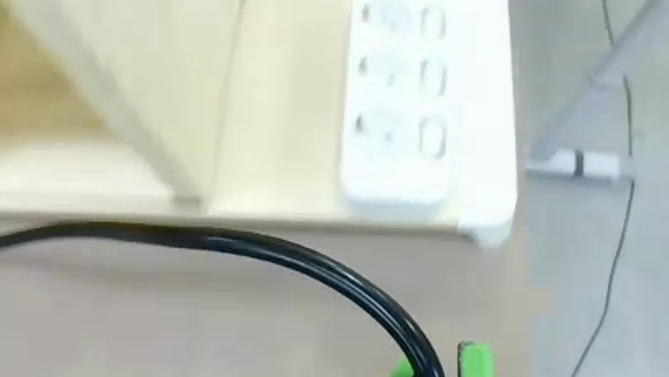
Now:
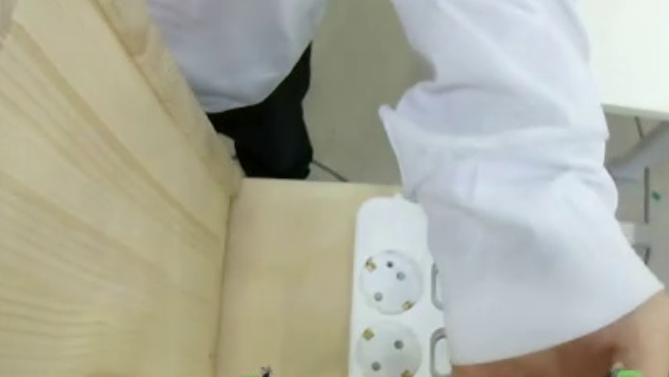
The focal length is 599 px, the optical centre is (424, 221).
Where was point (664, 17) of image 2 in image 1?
out of view
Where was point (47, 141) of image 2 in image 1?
out of view
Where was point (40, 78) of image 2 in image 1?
out of view
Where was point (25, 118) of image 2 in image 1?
out of view
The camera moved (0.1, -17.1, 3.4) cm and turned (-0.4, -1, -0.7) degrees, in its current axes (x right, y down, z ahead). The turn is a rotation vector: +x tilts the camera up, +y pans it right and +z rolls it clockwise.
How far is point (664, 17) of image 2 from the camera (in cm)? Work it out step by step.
Match in image 1: out of view, so can't triangulate
Depth by eye ≈ 54.4 cm
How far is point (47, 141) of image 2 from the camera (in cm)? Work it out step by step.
Match in image 1: out of view, so can't triangulate
Depth by eye ≈ 15.3 cm
